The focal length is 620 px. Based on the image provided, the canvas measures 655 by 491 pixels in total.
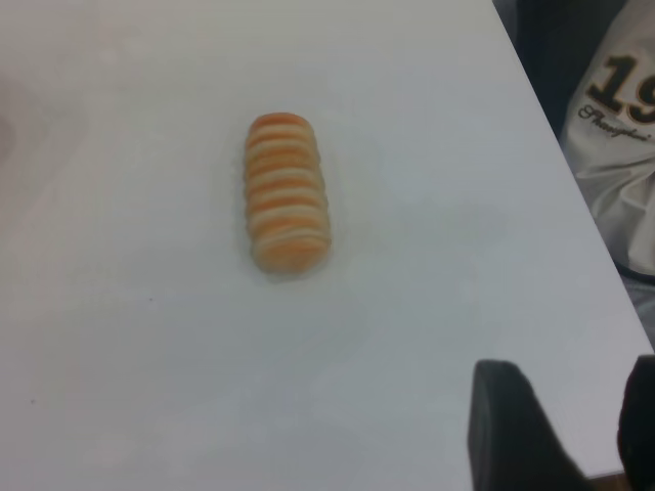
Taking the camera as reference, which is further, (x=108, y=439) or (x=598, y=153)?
(x=598, y=153)

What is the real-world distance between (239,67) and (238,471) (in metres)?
0.368

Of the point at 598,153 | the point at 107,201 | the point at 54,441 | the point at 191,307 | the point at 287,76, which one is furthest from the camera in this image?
the point at 598,153

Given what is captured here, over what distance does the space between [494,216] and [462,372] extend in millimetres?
138

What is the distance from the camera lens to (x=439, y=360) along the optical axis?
440 mm

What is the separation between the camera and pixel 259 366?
0.436m

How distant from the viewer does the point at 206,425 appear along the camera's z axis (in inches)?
16.34

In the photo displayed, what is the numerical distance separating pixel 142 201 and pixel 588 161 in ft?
1.562

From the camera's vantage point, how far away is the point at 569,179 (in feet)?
1.718

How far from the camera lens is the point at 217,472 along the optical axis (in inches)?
15.76

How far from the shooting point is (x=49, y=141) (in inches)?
21.23

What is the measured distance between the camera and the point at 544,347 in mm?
446

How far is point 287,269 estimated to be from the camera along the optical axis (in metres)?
0.454

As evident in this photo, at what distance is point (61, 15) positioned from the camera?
624 mm

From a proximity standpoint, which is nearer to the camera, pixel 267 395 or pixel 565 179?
pixel 267 395

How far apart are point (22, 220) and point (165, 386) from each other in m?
0.188

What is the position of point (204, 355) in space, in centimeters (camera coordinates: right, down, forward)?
(-8.3, 7.5, 44.0)

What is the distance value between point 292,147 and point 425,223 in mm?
122

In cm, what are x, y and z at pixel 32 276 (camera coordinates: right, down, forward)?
(-21.7, 2.0, 47.1)

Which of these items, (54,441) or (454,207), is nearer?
(54,441)

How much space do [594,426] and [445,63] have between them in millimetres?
348

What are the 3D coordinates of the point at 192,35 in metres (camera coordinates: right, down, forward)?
(-0.126, -0.210, 0.611)

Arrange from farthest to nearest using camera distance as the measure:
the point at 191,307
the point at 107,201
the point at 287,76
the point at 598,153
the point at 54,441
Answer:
the point at 598,153, the point at 287,76, the point at 107,201, the point at 191,307, the point at 54,441
